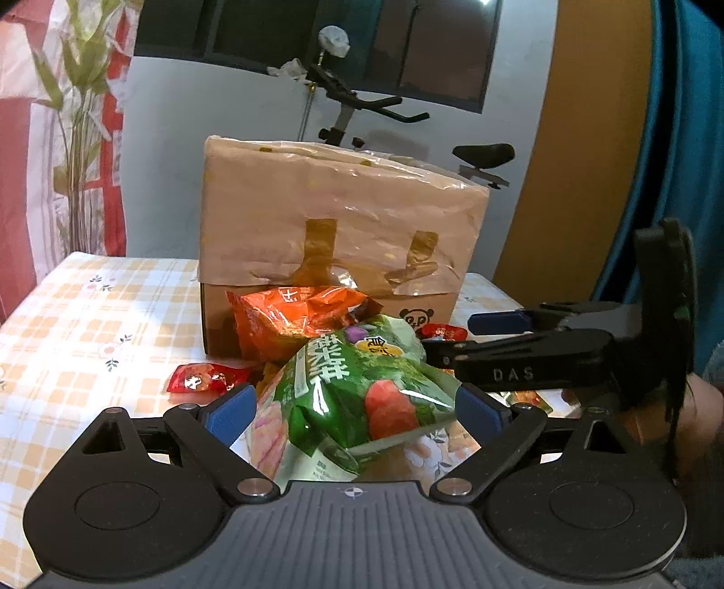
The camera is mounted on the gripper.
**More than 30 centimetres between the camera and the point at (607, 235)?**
yes

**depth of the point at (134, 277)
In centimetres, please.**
Roughly 45.3 centimetres from the viewpoint.

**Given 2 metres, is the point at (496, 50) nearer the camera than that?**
yes

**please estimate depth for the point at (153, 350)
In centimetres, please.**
That's 32.9 centimetres.

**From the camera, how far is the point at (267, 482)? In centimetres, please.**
It's about 6.1 centimetres away.

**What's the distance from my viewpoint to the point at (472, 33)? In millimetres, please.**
Around 1158 millimetres.

